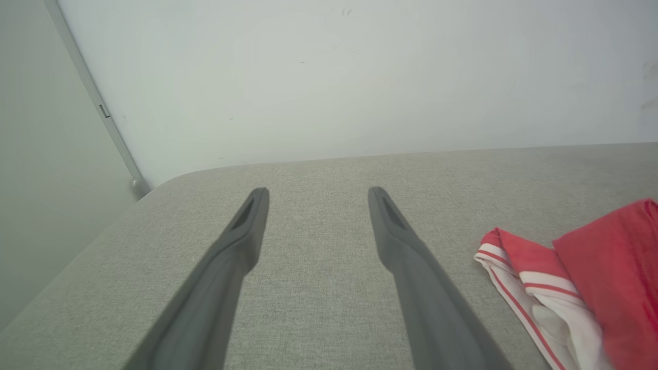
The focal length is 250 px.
Input: If you stretched a string from the spot at pixel (454, 270) straight to the grey vertical strip seen at (115, 133), how long would it be? Round it. Spell it out.
Output: thirty-six inches
Input: Guess how far the spot at pixel (454, 270) is from the lens. Round it. Spell it out.
Output: nine inches
Input: How far away does the spot at pixel (370, 123) sit from the point where this was shot? Round it. Spell it out.
Output: twenty-six inches
